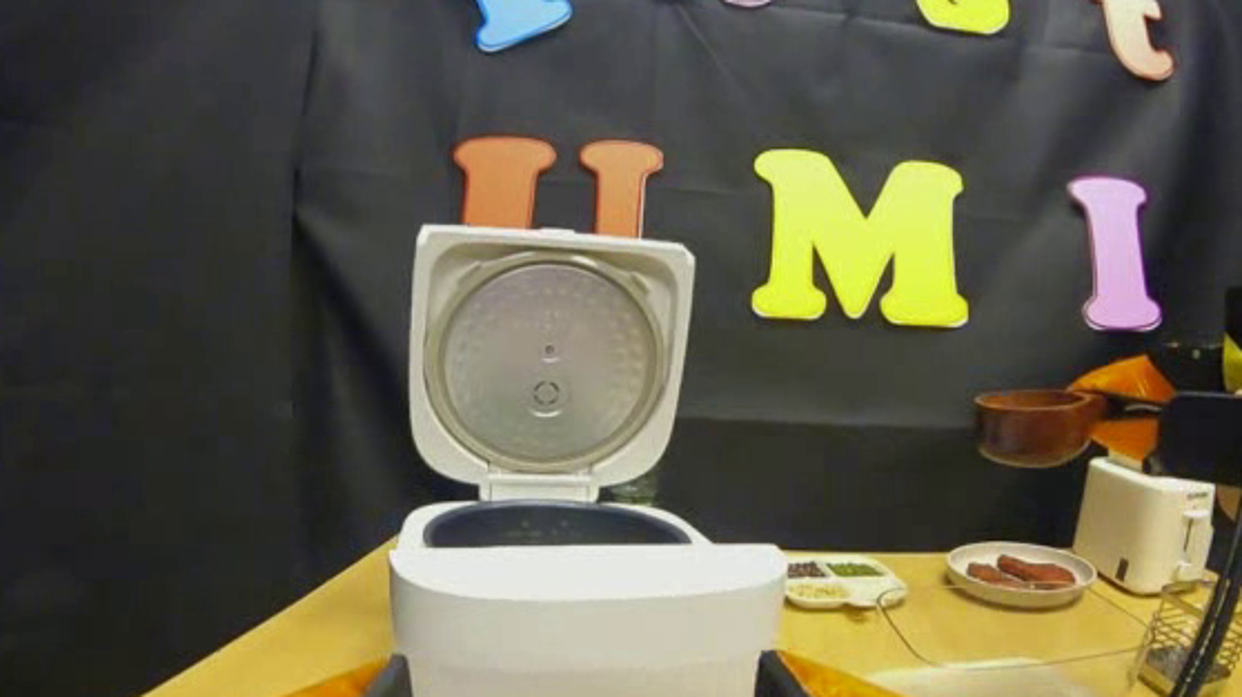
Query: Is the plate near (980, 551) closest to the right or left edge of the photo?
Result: right
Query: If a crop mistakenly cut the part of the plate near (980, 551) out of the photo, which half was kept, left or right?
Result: left
